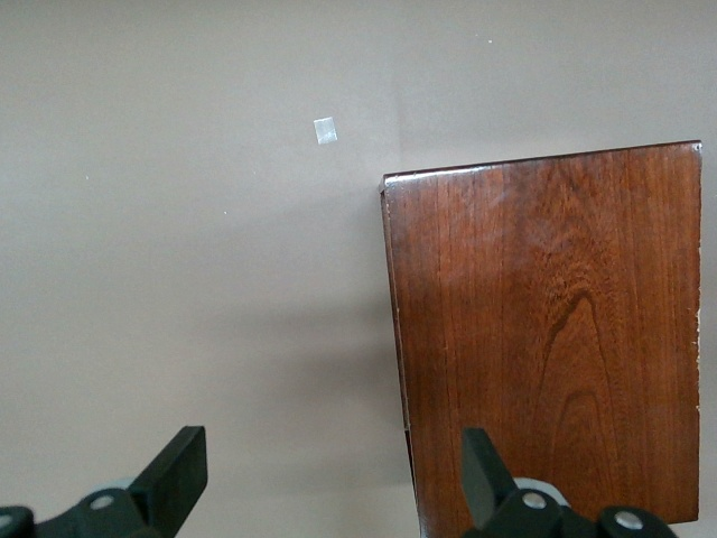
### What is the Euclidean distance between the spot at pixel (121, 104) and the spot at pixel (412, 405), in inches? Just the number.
19.8

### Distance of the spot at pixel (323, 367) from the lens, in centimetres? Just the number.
59.3

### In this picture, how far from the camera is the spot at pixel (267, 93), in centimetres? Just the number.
53.8

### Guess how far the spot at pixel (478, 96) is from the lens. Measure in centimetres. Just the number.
53.8

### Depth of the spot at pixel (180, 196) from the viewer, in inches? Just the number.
22.0

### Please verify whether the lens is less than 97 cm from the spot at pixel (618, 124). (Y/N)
Y

